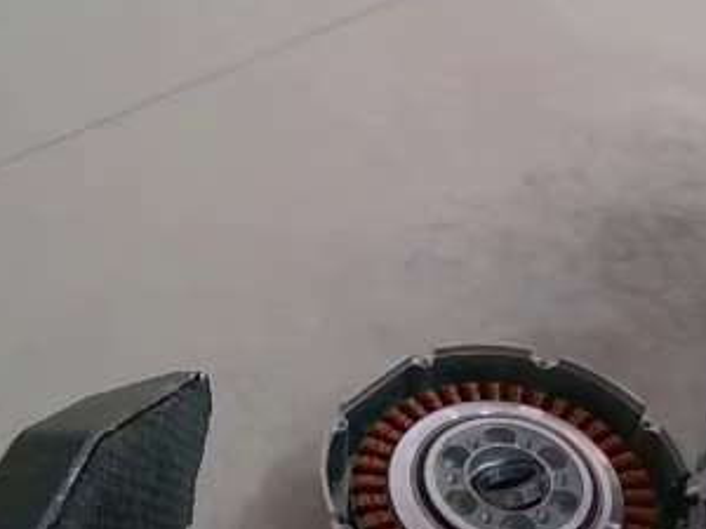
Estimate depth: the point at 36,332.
0.258 metres
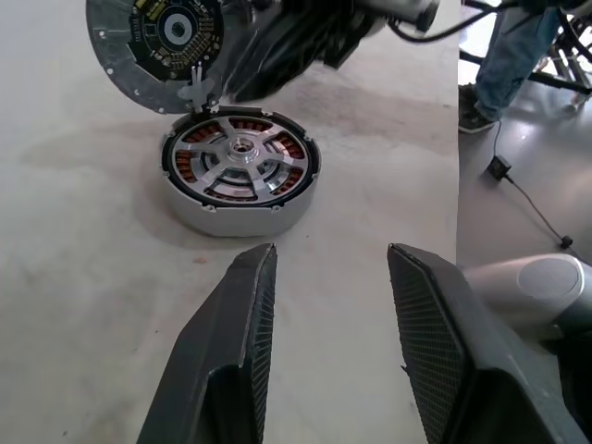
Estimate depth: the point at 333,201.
0.214 metres
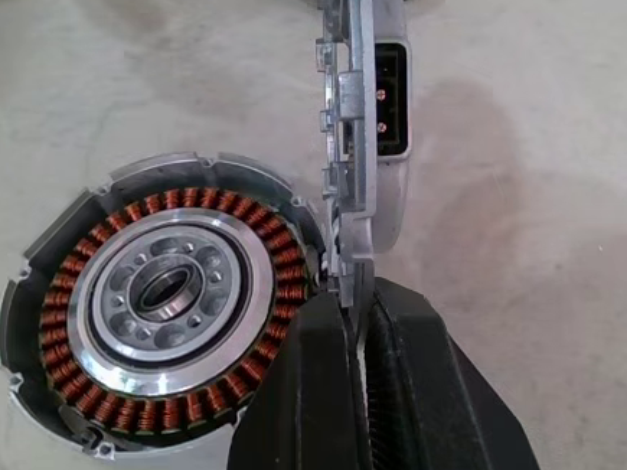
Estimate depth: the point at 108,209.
0.168 metres
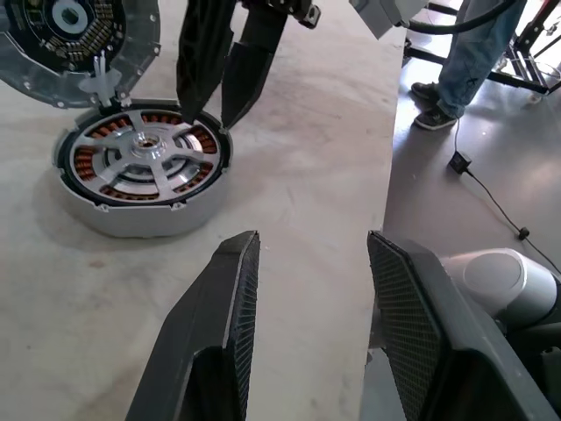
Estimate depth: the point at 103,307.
0.142 metres
